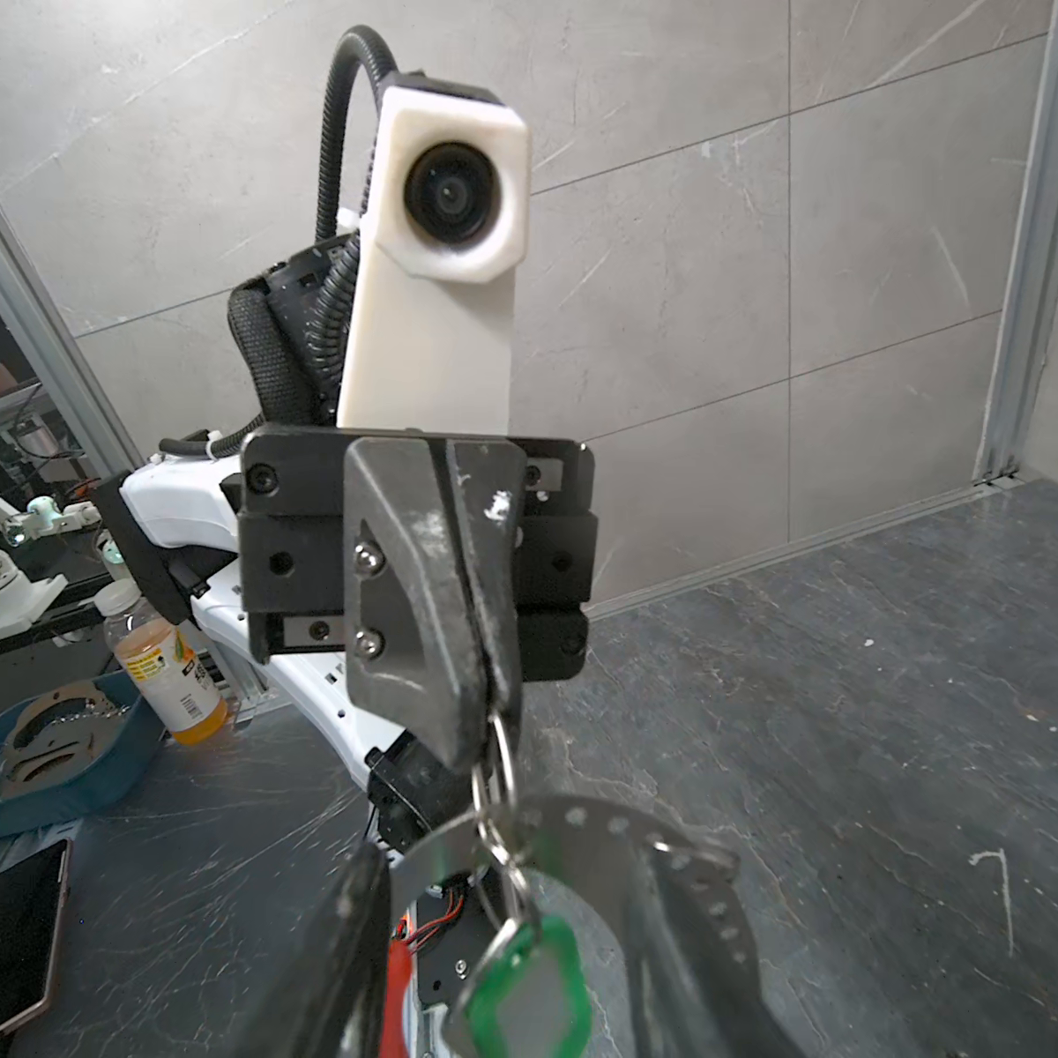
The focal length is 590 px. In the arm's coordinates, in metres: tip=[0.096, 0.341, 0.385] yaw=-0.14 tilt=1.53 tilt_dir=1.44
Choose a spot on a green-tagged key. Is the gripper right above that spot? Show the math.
Green-tagged key: pixel (527, 994)
Going straight down, the gripper lands at: (522, 937)
Error right in the picture ≈ -0.001 m
Error up in the picture ≈ -0.004 m
Picture right, in the arm's axes = (cos(yaw), sin(yaw)) = (cos(-0.14), sin(-0.14)) = (0.990, -0.140)
Picture up, in the arm's axes = (-sin(yaw), cos(yaw)) = (0.140, 0.990)
Move = error right · picture right + error up · picture up = -0.001 · (0.990, -0.140) + (-0.004) · (0.140, 0.990) = (-0.002, -0.004) m
Target = tip + move = (0.096, 0.341) + (-0.002, -0.004) = (0.094, 0.337) m
Length of the move = √((-0.002)² + (-0.004)²) = 0.004 m
Lined up (within 0.02 m)? 0.004 < 0.02, so yes
